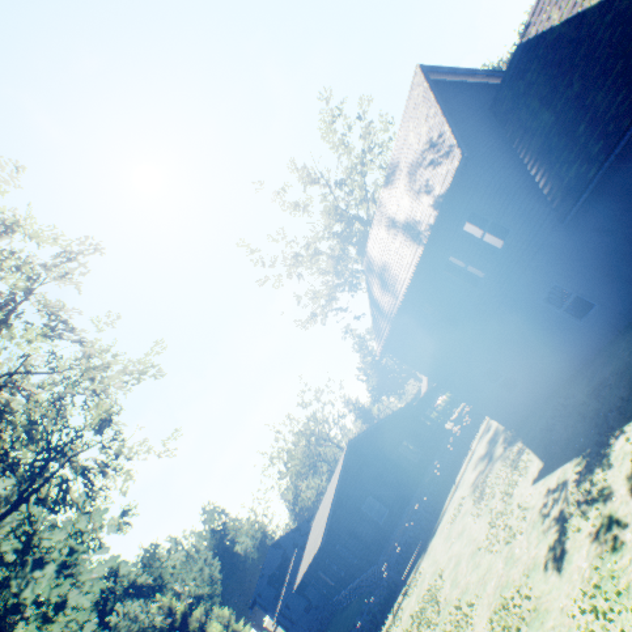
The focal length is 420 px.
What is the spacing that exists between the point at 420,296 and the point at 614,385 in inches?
309

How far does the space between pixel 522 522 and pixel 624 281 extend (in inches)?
301

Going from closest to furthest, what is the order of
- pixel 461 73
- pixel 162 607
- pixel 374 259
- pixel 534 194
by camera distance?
pixel 534 194, pixel 461 73, pixel 374 259, pixel 162 607

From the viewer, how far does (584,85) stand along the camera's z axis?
11.1 meters

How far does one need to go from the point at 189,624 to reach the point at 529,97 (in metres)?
53.1

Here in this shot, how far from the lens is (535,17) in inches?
526

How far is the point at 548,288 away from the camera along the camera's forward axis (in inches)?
532

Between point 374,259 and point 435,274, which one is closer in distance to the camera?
point 435,274

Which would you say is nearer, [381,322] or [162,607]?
[381,322]

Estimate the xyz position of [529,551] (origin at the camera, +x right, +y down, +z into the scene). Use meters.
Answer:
(5.24, 5.74, 9.89)

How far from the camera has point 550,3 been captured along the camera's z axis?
1266cm

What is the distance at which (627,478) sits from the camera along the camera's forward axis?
306 inches

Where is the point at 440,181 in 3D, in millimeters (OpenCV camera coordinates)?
(4315, -4618, 14036)

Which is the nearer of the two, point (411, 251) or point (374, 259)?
point (411, 251)

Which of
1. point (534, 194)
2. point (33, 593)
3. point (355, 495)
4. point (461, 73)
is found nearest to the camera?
point (534, 194)

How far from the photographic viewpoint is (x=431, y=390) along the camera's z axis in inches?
1296

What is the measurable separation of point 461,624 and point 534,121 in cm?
1527

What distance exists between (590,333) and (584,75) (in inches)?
309

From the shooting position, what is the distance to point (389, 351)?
20638mm

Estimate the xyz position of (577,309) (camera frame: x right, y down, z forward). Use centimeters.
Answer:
(888, -23, 1353)

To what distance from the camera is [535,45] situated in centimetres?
1332

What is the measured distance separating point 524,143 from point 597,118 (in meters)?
3.29

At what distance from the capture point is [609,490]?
8143mm
